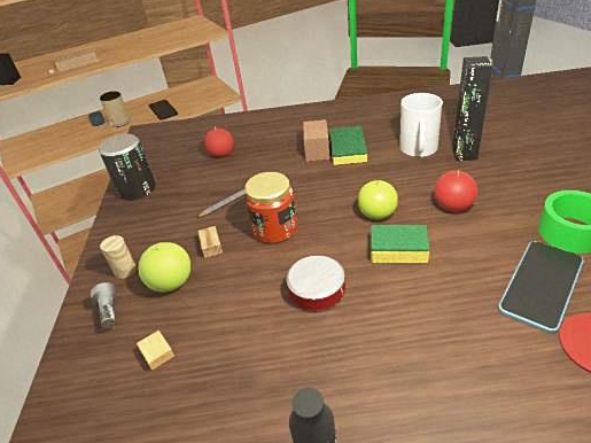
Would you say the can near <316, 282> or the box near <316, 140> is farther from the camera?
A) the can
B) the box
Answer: B
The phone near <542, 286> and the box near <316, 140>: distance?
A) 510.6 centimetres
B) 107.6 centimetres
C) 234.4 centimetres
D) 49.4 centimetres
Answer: D
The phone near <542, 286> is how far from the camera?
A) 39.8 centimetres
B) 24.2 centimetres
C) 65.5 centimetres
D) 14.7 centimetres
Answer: C
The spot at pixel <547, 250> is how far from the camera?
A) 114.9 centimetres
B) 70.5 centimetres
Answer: B
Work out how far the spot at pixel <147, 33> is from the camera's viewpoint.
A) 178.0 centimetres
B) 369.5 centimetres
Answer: A
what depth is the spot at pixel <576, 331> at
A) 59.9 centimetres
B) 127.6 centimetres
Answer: A
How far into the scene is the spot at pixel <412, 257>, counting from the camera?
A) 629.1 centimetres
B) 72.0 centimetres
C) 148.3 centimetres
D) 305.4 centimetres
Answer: B
